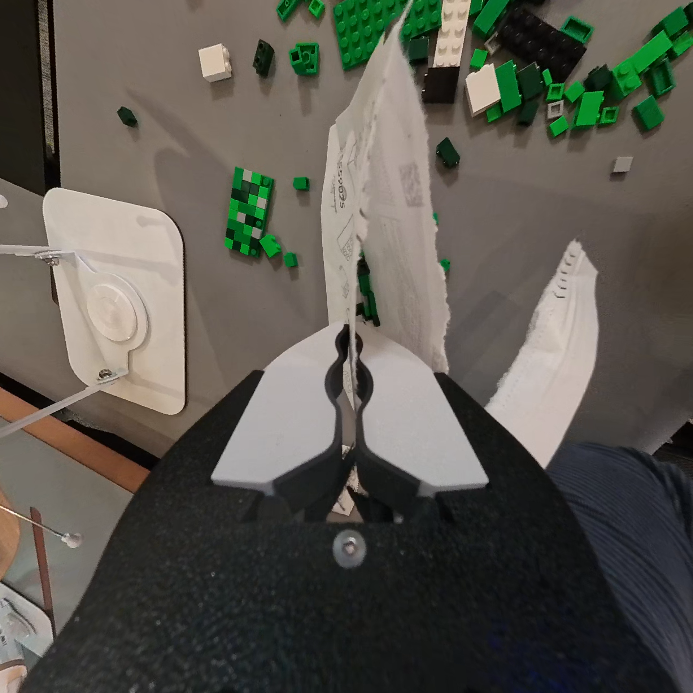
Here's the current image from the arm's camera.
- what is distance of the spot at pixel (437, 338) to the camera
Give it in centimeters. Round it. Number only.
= 12
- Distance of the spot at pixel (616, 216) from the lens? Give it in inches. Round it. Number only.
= 7
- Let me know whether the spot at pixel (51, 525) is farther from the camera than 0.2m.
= Yes.
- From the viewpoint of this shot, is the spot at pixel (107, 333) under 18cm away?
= No.
